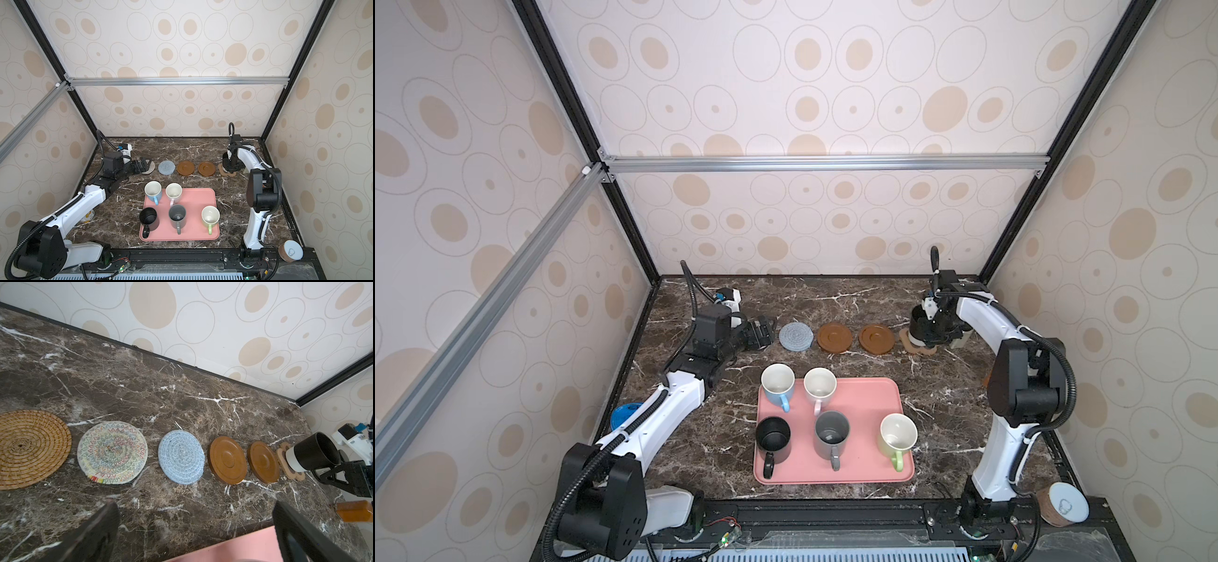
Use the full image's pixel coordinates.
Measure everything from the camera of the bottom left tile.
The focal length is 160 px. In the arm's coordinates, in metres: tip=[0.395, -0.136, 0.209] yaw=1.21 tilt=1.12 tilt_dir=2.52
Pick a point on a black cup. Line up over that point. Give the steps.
Black cup: pixel (312, 451)
Going straight down, the gripper lands at: (133, 527)
Error right in the image: about 0.402 m
Error up in the image: about 0.155 m
Image right, in the arm's axes = (cos(yaw), sin(yaw)) = (cos(1.21), sin(1.21)) = (0.353, 0.936)
Image up, in the arm's axes = (-sin(yaw), cos(yaw)) = (-0.936, 0.353)
Move = error right * image right + error up * image up = 0.402 * (0.353, 0.936) + 0.155 * (-0.936, 0.353) = (-0.003, 0.431) m
Target = tip + move = (0.395, -0.136) + (-0.003, 0.431) = (0.392, 0.295) m
Distance to move = sqrt((-0.003)^2 + 0.431^2) = 0.431 m
Lined up to begin with (within 0.02 m)? 0.431 >= 0.02, so no
